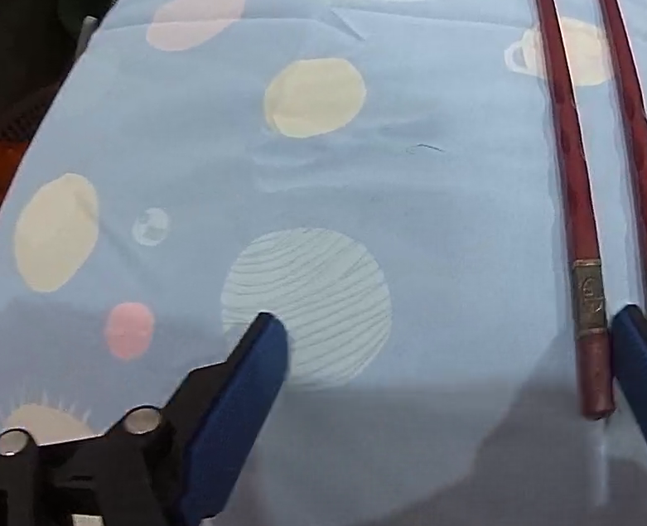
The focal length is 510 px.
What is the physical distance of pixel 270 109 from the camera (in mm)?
166

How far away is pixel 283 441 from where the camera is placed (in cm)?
12.6

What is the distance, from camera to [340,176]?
0.15m

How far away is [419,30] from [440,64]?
19 mm

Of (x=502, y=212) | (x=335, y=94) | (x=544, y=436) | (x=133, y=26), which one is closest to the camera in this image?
(x=544, y=436)

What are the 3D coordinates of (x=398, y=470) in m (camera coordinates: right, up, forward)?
(0.016, -0.051, 0.116)

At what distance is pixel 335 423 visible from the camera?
4.90 inches

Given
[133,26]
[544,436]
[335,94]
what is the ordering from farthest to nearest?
[133,26] > [335,94] > [544,436]

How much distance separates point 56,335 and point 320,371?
9.5 cm

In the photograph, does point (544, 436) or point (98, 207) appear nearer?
point (544, 436)

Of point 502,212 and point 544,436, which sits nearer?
point 544,436

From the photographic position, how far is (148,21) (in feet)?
0.68

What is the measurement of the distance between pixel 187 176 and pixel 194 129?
0.063 ft

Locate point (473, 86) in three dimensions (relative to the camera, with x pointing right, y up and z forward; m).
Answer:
(0.046, 0.055, 0.148)

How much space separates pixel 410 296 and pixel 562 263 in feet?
0.13

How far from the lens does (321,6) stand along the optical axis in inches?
7.10

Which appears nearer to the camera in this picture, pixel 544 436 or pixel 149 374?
pixel 544 436

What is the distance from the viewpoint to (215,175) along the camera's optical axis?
0.16 meters

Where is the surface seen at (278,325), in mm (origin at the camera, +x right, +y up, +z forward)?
(-11, -15, 121)

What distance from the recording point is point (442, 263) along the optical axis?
0.430 ft

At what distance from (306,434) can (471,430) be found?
0.134 feet

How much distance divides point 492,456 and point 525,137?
0.296 feet

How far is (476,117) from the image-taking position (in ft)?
0.47
